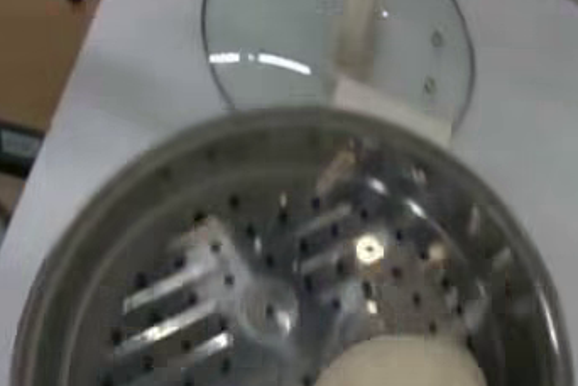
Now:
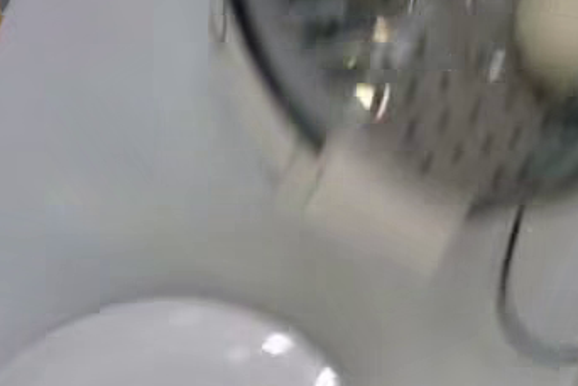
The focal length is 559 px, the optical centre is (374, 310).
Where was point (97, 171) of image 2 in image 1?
out of view
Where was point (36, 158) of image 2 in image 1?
out of view
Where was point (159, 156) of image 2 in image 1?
out of view
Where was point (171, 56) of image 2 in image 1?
out of view
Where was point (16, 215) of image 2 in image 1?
out of view
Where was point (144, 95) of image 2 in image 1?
out of view
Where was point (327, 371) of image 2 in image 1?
out of view
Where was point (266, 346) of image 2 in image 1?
out of view
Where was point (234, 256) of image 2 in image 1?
out of view
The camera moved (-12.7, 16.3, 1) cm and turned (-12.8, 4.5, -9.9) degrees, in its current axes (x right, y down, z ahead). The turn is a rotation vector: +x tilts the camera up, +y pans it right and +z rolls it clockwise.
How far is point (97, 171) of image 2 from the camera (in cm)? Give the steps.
Same point in image 1: out of view, so can't triangulate
Depth by eye ≈ 41.4 cm
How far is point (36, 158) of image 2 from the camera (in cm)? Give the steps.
Same point in image 1: out of view, so can't triangulate
Depth by eye ≈ 39.9 cm
